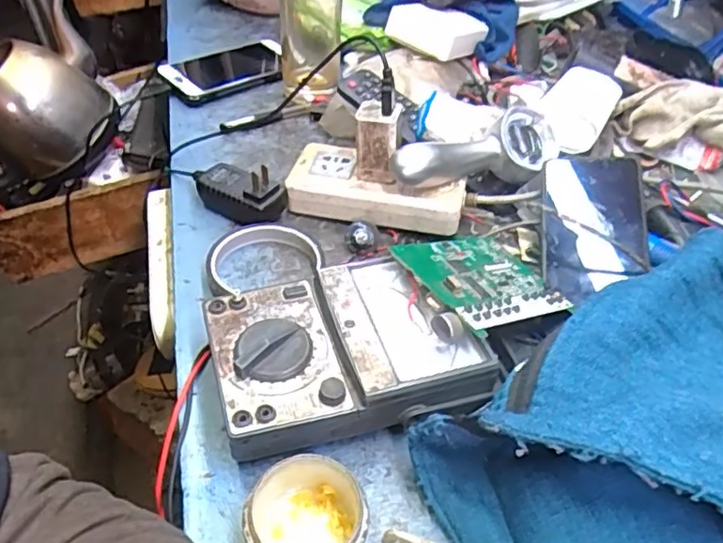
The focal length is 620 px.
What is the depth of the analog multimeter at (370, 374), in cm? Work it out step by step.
Endpoints: (223, 425), (497, 357)
True size ≈ 18.0 cm
Size in pixels = √((497 - 223)² + (425 - 357)²) = 282 px
Depth = focal length · true size / size in pixels = 620 · 18.0 / 282 = 39.6 cm
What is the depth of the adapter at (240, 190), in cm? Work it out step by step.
Endpoints: (197, 192), (287, 196)
True size ≈ 7.5 cm
Size in pixels = √((287 - 197)² + (196 - 192)²) = 90 px
Depth = focal length · true size / size in pixels = 620 · 7.5 / 90 = 51.7 cm
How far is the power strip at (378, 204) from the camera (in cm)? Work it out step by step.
Endpoints: (286, 177), (463, 205)
True size ≈ 15.2 cm
Size in pixels = √((463 - 286)² + (205 - 177)²) = 179 px
Depth = focal length · true size / size in pixels = 620 · 15.2 / 179 = 52.6 cm
